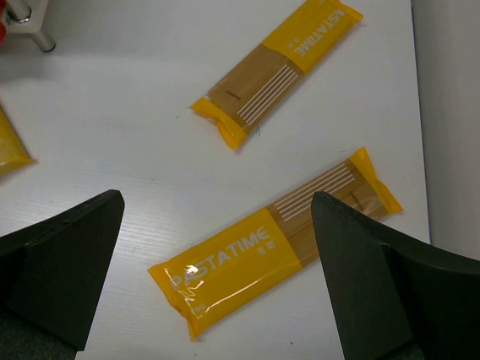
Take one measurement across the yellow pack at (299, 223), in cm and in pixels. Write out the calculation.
Real size ≈ 29.5 cm
Opposite edges: (171, 304), (376, 176)
Size in the image = √((376 - 171)² + (304 - 176)²) = 242 px
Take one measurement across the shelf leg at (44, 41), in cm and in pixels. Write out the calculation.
Real size ≈ 3.2 cm
Opposite edges: (37, 32), (51, 50)
Size in the image = √((51 - 37)² + (50 - 32)²) = 23 px
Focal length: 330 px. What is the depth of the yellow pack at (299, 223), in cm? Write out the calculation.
Depth = focal length × real size / size in the image = 330 × 29.5 / 242 = 40.2 cm
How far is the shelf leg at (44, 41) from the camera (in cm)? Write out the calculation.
Depth = focal length × real size / size in the image = 330 × 3.2 / 23 = 45.9 cm
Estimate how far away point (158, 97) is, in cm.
49.0
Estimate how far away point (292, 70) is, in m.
0.48
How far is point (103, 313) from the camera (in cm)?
38.9
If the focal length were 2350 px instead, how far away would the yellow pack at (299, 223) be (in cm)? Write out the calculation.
Depth = focal length × real size / size in the image = 2350 × 29.5 / 242 = 286.5 cm
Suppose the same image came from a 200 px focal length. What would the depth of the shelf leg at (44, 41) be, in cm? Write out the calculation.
Depth = focal length × real size / size in the image = 200 × 3.2 / 23 = 27.8 cm
